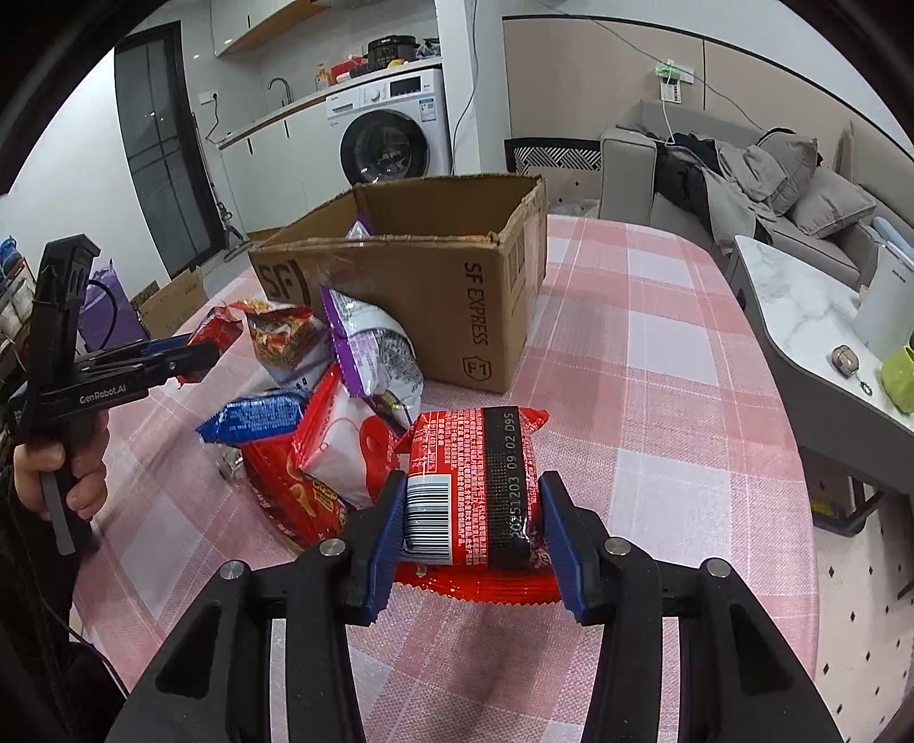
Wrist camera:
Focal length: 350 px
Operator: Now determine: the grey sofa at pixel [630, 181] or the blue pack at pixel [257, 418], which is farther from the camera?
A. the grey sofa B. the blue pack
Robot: A
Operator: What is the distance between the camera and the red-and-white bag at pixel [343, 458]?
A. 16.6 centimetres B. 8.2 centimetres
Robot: A
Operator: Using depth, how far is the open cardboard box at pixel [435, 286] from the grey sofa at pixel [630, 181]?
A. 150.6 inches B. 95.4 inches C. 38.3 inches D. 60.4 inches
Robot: D
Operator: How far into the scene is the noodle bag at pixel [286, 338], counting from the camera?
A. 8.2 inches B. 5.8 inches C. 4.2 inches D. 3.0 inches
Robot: A
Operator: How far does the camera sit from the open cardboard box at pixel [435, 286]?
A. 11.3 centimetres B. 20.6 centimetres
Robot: B
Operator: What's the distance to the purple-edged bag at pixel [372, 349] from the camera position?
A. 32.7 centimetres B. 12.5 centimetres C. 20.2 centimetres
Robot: C
